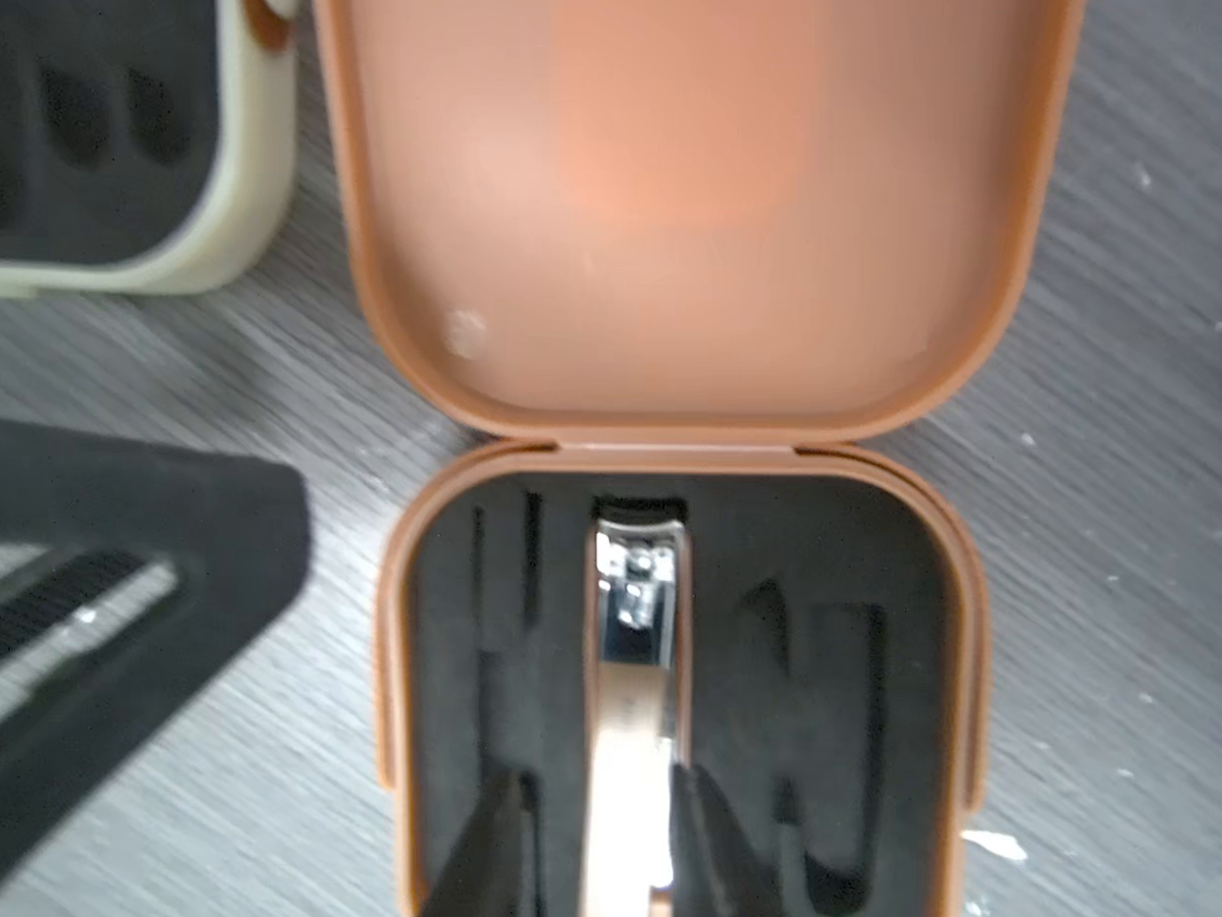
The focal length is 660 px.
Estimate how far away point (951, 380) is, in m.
0.101
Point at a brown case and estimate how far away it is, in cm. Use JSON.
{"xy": [961, 643], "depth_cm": 11.1}
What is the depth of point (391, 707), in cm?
11.9
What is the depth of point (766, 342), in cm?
10.3
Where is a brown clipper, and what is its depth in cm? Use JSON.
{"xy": [634, 694], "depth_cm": 11.4}
